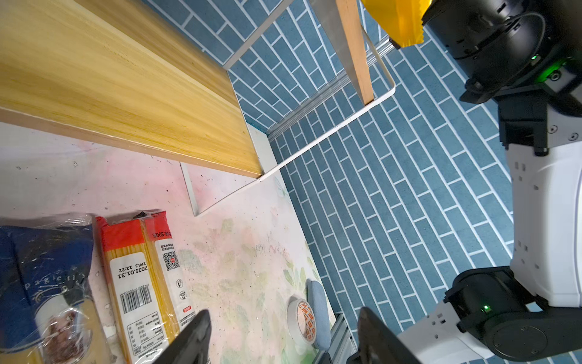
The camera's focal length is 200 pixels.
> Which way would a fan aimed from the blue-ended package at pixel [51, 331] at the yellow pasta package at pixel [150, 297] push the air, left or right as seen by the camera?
right
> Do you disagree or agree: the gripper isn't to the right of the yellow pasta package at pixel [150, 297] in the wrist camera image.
disagree
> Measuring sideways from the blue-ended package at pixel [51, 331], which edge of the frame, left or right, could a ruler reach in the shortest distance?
left
